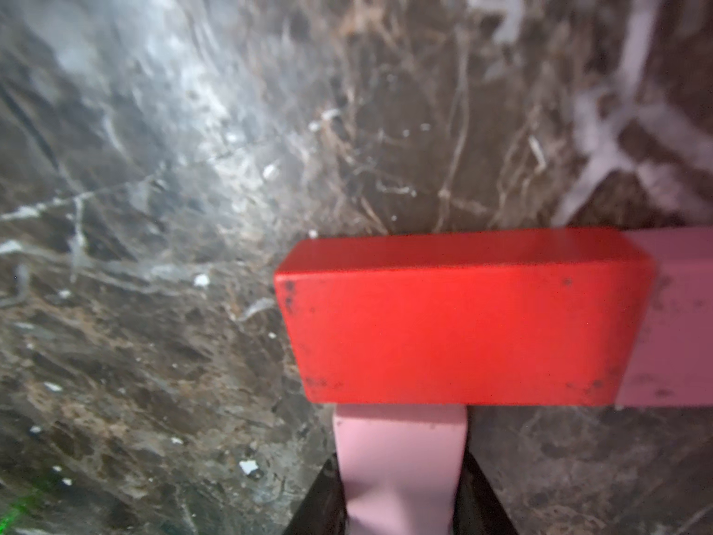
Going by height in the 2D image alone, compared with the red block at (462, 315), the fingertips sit lower.
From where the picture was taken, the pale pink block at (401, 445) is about 3 in away.
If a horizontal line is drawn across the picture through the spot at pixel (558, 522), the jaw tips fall above it.
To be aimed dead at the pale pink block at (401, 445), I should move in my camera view up.
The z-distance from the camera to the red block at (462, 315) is 2 in.
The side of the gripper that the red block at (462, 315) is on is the right.
